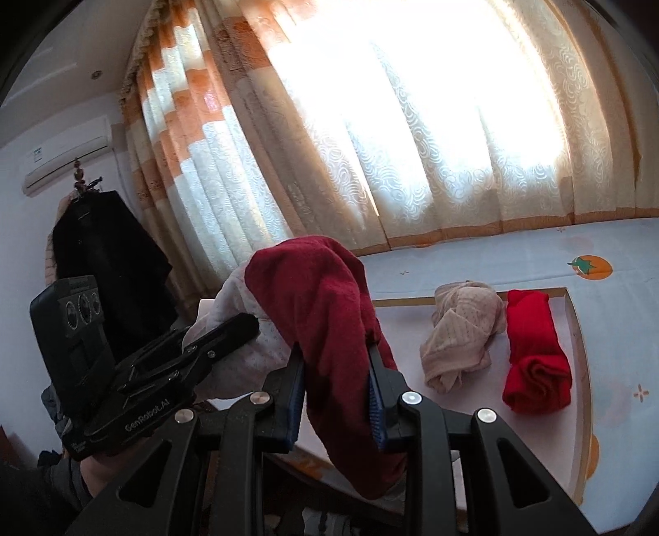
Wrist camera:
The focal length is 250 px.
Euclidean the point at [375, 190]–the point at [295, 407] (centimetres)	57.6
distance camera to the point at [375, 190] (centimetres)	57.6
the point at [266, 437]/the point at [129, 173] farther from lens	point at [129, 173]
measured depth of the point at [520, 374] (centimetres)	15.0
the point at [496, 224] distance from viewpoint (centimetres)	45.8
dist the point at [266, 437] to the point at [189, 167] (centimetres)	126.9
real distance the point at [129, 173] to the point at [496, 224] (centimetres)	223.2
